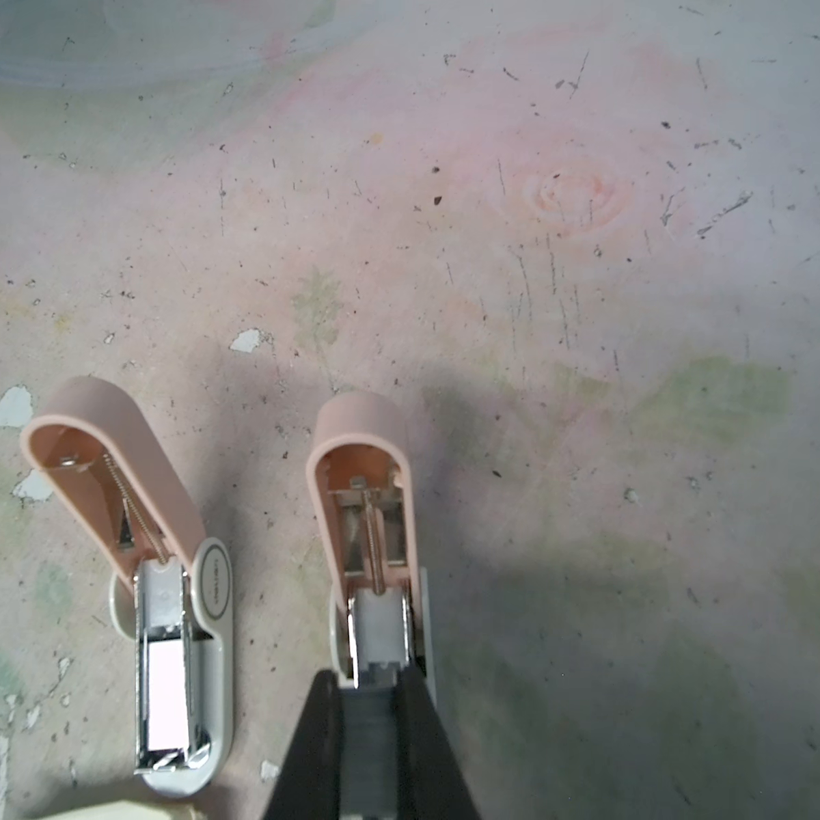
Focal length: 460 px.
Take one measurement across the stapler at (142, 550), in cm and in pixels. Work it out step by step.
Physical size ≈ 10.9 cm
Endpoints: (82, 377), (218, 767)
Apparent size = √((218 - 82)² + (767 - 377)²) = 413 px
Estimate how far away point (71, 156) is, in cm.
23.0
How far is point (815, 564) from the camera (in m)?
0.137
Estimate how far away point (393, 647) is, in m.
0.123
